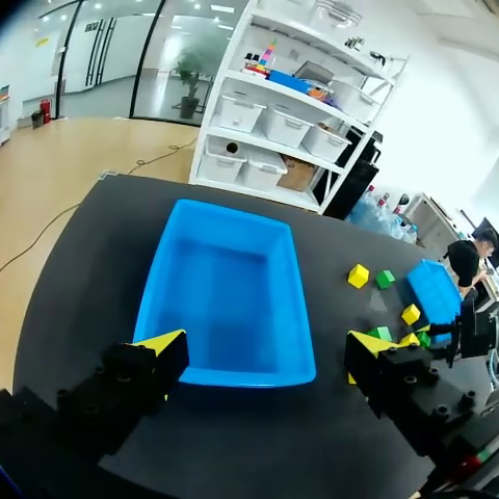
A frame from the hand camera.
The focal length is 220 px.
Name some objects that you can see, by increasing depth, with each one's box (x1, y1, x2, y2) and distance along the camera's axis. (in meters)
- large blue plastic bin: [133, 200, 316, 388]; 0.310 m
- green cube: [367, 326, 393, 342]; 0.315 m
- yellow cube: [401, 304, 420, 325]; 0.388 m
- yellow cube: [347, 264, 369, 289]; 0.399 m
- large blue plastic bin: [408, 260, 462, 324]; 0.420 m
- green cube: [376, 270, 395, 289]; 0.434 m
- white metal shelf: [226, 70, 369, 133]; 0.963 m
- white plastic storage bin: [332, 80, 377, 123]; 1.134 m
- white plastic storage bin: [218, 91, 265, 133]; 1.190 m
- white plastic storage bin: [264, 104, 312, 148]; 1.288 m
- white metal shelf: [207, 117, 345, 175]; 1.323 m
- white plastic storage bin: [303, 125, 350, 162]; 1.416 m
- white plastic storage bin: [200, 136, 246, 183]; 1.443 m
- white plastic storage bin: [242, 149, 287, 191]; 1.527 m
- cardboard box: [278, 155, 316, 191]; 1.771 m
- white metal shelf: [195, 172, 319, 212]; 1.842 m

